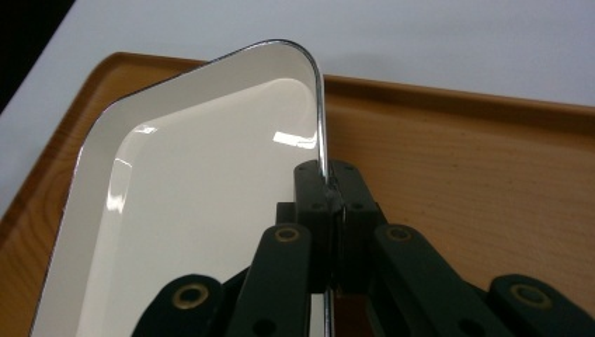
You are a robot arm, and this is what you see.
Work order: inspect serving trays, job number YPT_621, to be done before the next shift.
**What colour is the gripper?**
Black or very dark green

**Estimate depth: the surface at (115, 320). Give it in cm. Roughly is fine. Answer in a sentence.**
The camera sees the surface at (115, 320) at a depth of 16 centimeters.

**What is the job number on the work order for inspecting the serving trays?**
The job number is YPT_621.

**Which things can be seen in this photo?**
A cream tray with a metallic rim, a brown wooden tray, a pale surface and a dark gripper are in view.

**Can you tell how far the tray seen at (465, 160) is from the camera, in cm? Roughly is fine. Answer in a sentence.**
The scene depth at the tray seen at (465, 160) is 11 centimeters.

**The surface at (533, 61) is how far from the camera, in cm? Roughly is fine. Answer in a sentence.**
Seen from the camera, the surface at (533, 61) lies at a depth of 12 centimeters.

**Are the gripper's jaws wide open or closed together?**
The jaws are closed together on the rim in front of them.

